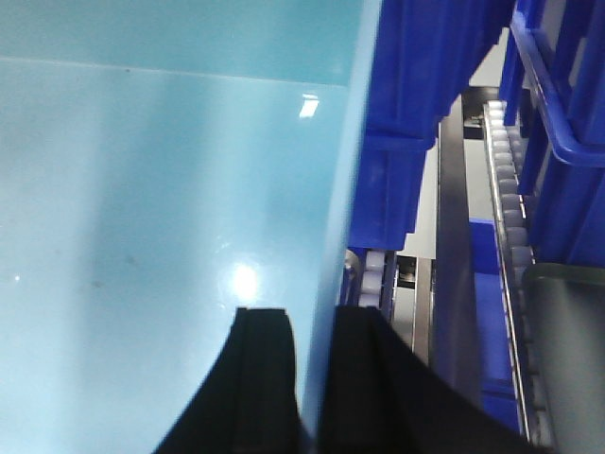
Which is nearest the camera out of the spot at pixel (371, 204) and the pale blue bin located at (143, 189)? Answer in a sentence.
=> The closer one is the pale blue bin located at (143, 189).
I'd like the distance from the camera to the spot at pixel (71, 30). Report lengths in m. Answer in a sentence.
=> That's 0.247 m.
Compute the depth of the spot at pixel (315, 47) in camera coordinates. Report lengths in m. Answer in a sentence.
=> I'd estimate 0.222 m.
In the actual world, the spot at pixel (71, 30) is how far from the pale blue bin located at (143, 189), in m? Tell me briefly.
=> Roughly 0.097 m in a straight line.
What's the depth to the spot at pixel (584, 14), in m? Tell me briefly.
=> Looks like 0.411 m.
